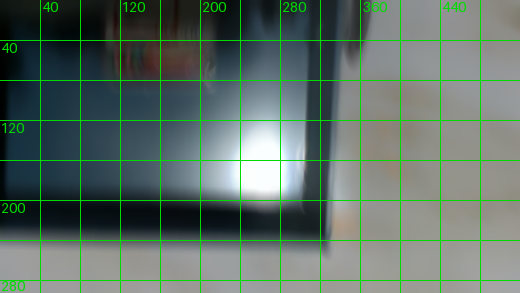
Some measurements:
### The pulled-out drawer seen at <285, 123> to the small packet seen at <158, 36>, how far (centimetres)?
Looks like 8 cm.

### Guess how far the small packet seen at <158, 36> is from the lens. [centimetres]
I'd say 24 cm.

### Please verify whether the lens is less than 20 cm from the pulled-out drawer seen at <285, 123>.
No.

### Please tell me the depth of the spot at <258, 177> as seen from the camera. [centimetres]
27 cm, roughly.

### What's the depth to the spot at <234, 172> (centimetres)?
I'd say 27 cm.

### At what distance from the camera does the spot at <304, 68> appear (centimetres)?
Maybe 27 cm.

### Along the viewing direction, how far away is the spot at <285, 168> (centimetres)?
I'd estimate 27 cm.

